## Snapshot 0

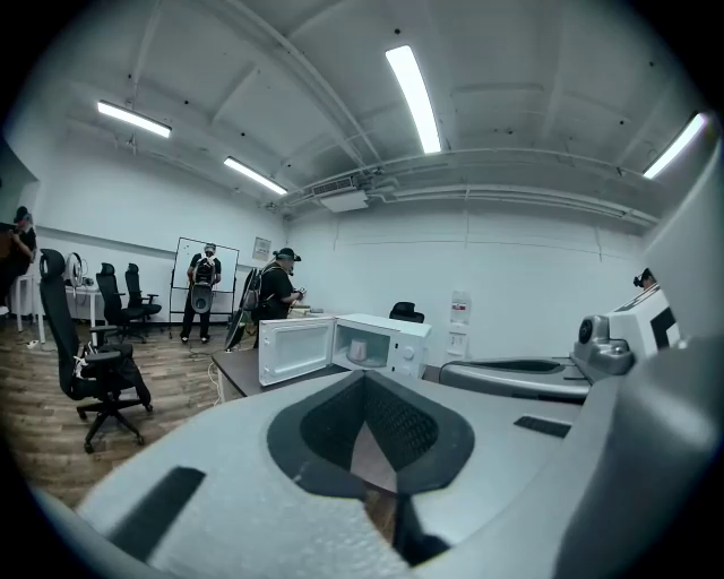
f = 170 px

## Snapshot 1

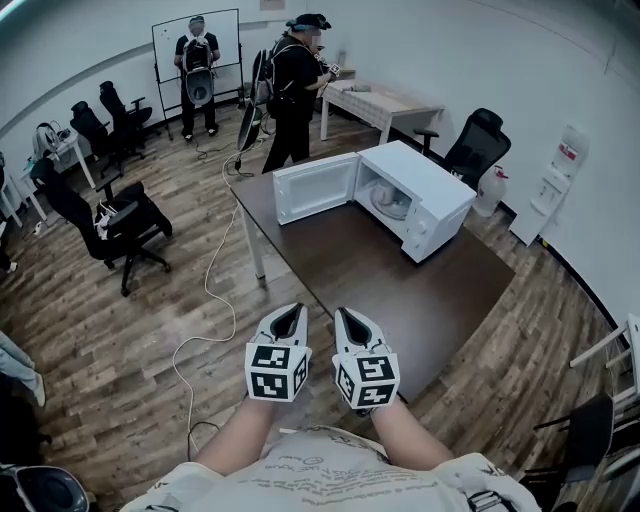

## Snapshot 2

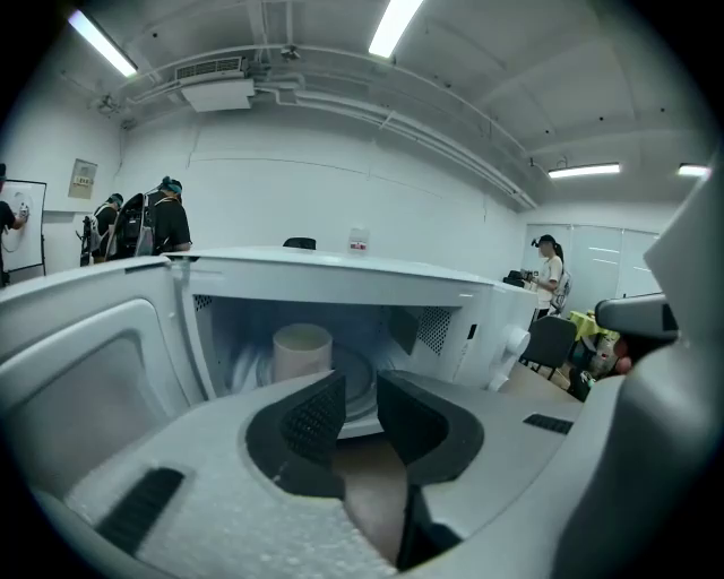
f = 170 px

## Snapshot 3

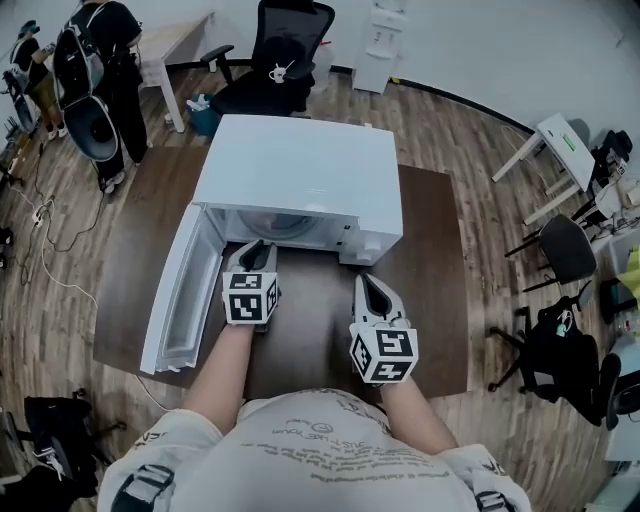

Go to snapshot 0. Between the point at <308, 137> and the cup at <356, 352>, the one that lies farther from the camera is the point at <308, 137>.
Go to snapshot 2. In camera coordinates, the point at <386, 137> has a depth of 2.08 metres.
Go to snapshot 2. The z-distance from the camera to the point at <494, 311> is 0.18 metres.
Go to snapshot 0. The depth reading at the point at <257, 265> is 3.91 metres.
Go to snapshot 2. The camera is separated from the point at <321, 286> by 0.14 metres.
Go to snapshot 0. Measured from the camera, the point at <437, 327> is 2.58 metres away.
